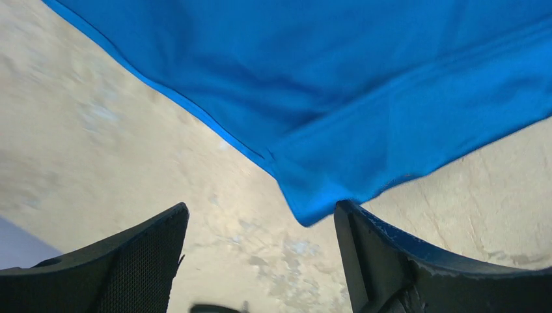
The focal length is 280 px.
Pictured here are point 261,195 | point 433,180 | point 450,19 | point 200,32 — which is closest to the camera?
point 450,19

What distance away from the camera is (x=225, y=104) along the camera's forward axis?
7.92 inches

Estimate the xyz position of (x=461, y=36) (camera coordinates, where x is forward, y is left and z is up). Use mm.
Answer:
(156, -102, 69)

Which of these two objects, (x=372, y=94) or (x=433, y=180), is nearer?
(x=372, y=94)

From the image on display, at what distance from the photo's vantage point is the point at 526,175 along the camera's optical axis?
0.623ft

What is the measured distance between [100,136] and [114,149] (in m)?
0.015

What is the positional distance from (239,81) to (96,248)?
0.136 meters

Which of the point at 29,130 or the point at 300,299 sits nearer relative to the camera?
the point at 29,130

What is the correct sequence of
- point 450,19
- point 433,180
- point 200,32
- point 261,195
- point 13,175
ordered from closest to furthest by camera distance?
point 450,19, point 200,32, point 433,180, point 261,195, point 13,175

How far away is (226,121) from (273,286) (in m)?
0.190

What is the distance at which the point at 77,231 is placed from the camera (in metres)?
0.310

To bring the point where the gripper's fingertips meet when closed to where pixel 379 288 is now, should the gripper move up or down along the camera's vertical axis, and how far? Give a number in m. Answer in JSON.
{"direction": "down", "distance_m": 0.022}

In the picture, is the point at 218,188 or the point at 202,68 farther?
the point at 218,188

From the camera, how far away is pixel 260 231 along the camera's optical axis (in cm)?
26.0

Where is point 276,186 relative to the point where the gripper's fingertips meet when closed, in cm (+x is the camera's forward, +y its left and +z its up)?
(8.3, -0.5, 0.2)

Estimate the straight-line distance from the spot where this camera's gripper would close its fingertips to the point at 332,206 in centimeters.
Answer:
8.4

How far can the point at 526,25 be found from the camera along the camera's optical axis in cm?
14.9

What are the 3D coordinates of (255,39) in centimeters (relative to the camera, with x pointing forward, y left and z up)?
(17.6, 1.6, 7.5)

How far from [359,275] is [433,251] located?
45 mm

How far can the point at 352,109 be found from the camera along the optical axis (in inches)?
7.38

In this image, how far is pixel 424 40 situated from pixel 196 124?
163mm

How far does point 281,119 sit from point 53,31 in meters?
0.173

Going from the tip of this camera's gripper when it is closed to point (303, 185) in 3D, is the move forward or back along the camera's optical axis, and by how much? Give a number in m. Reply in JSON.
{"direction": "forward", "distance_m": 0.067}

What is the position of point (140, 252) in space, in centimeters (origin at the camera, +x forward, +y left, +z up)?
(9.7, 4.9, -3.2)

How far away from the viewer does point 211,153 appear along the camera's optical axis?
0.741 feet

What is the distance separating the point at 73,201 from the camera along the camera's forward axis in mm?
285

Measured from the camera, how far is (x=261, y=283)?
29.9 centimetres
